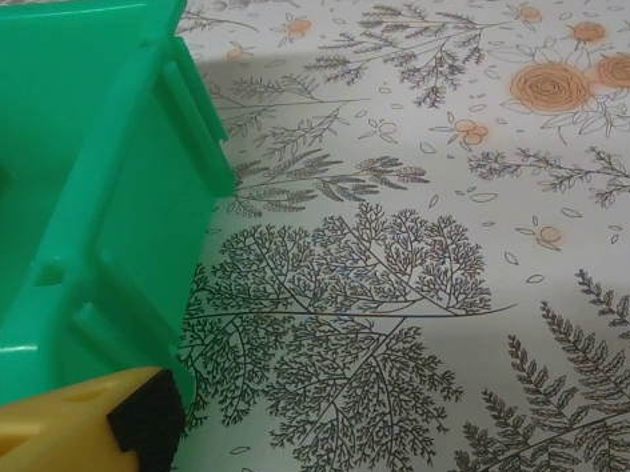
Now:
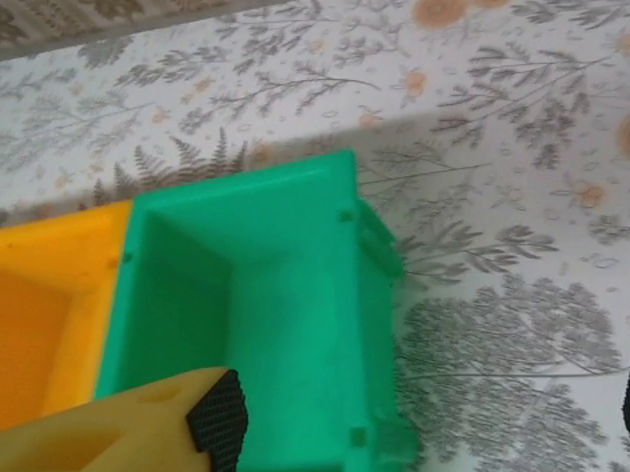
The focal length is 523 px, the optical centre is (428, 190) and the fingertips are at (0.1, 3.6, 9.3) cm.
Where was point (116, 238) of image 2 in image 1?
out of view
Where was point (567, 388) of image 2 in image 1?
[420, 331]
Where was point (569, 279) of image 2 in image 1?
[438, 211]
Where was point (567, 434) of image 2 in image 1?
[412, 387]
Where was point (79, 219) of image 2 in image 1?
out of view
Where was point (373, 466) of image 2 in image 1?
[60, 315]
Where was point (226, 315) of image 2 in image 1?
out of view
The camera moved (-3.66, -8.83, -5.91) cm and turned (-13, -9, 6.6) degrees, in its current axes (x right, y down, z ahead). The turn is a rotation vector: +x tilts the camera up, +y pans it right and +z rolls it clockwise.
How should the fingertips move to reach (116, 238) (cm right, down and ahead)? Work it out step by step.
In image 1: out of view, so can't triangulate
Estimated depth ~ 26.2 cm
Right of the camera ~ -15.8 cm
Down from the camera ~ 2.4 cm
Offset = (right, down, depth) - fingertips = (-15.8, 2.4, 26.2) - (0.1, 3.6, 9.3) = (-15.9, -1.2, 16.9) cm
Between the fingers? no
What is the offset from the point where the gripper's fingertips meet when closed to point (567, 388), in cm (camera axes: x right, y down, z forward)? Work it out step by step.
In image 1: (420, 331)
Lens distortion: small
Without the rotation = (420, 331) rotated by (13, 9, -6.6) degrees = (511, 205)
Disparity in y = 205 - 388 = -183 px
Pixels from centre = 205 - 190 = 15 px
Depth = (focal length * move down - pixels from centre * move ahead) / disparity = (523 * (-8.83) - 15 * (-5.91)) / (-183) = (-4618.09 - (-88.65)) / (-183) = -4529.44 / (-183) = 24.8 cm
Right of the camera ~ 6.7 cm
Down from the camera ~ 9.5 cm
Offset = (right, down, depth) - fingertips = (6.7, 9.5, 24.8) - (0.1, 3.6, 9.3) = (6.6, 5.9, 15.5) cm
Between the fingers? no
